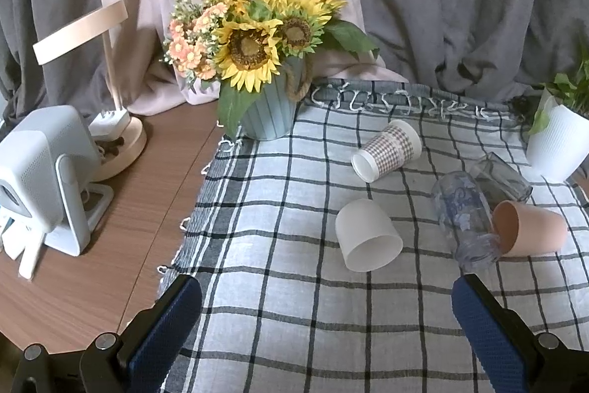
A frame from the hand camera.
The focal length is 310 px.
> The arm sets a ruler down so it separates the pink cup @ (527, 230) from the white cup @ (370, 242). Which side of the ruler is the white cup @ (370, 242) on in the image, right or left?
left
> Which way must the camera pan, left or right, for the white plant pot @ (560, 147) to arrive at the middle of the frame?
right
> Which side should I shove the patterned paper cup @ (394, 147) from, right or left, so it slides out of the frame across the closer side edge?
left
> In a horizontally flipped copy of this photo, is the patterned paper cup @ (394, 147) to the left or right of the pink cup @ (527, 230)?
right
